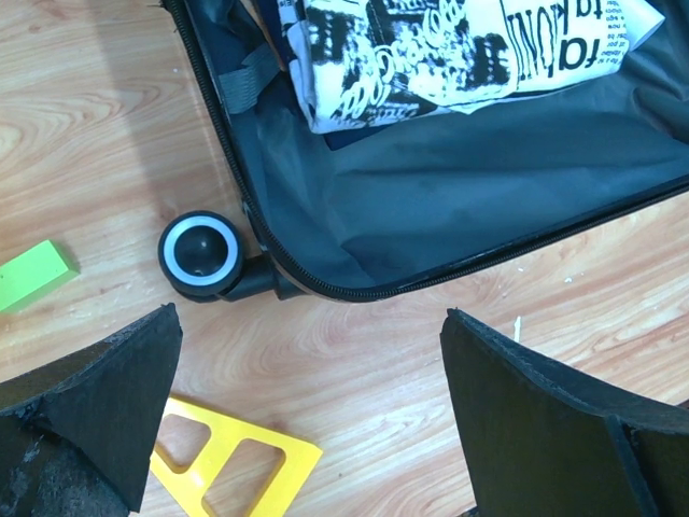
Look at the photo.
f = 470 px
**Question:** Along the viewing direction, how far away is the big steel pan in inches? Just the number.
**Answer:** Not in view.

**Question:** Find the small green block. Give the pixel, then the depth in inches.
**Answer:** [28, 275], 11.1in

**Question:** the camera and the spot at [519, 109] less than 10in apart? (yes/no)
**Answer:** No.

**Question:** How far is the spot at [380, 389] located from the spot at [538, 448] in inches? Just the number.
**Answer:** 10.9

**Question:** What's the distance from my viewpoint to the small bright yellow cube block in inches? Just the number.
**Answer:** No small bright yellow cube block in view.

